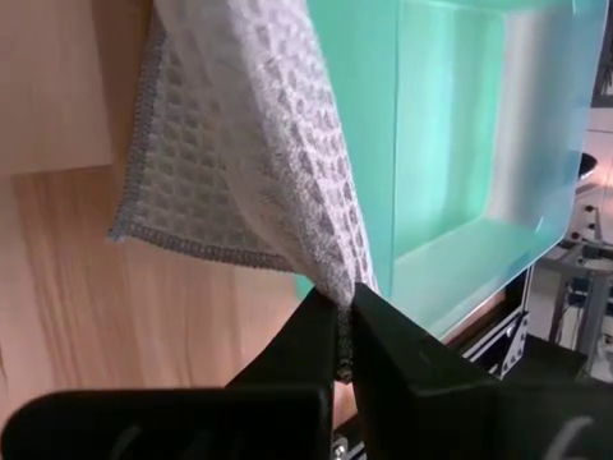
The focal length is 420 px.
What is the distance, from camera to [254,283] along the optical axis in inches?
8.15

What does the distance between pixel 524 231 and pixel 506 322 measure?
0.13 meters

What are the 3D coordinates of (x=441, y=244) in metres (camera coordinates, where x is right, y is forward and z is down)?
(0.108, 0.334, 0.012)

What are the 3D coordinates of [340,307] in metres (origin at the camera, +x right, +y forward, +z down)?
(0.007, 0.091, 0.017)

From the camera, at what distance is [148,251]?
16.4 cm

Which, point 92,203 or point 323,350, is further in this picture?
point 92,203

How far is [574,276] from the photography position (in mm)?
3013

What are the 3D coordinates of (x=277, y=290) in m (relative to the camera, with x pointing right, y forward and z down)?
(-0.015, 0.220, 0.032)

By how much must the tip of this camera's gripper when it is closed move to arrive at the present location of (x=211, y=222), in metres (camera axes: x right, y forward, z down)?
(-0.043, 0.039, -0.021)

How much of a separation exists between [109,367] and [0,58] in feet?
0.37

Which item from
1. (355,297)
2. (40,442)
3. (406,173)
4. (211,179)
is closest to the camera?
(40,442)

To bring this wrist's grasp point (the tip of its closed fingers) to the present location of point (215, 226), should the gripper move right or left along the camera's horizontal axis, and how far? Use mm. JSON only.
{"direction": "left", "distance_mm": 42}

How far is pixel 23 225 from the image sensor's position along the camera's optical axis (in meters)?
0.13

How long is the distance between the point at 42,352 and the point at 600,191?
403.9 centimetres

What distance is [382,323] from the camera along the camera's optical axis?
8.0cm

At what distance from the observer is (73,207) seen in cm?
14.0

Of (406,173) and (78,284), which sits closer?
(78,284)

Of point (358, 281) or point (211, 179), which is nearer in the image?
point (358, 281)

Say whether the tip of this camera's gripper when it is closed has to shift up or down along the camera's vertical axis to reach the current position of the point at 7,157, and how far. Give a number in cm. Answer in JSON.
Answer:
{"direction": "up", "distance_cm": 4.1}

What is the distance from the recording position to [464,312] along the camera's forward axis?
273 mm

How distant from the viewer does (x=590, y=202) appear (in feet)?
10.90

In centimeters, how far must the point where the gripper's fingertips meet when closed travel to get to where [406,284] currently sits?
19.3

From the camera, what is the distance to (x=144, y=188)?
0.483 ft

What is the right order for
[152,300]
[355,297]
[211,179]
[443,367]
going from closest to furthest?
[443,367] < [355,297] < [211,179] < [152,300]

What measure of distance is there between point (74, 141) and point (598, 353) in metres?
3.75

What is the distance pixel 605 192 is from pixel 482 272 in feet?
12.61

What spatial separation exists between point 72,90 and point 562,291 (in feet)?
11.70
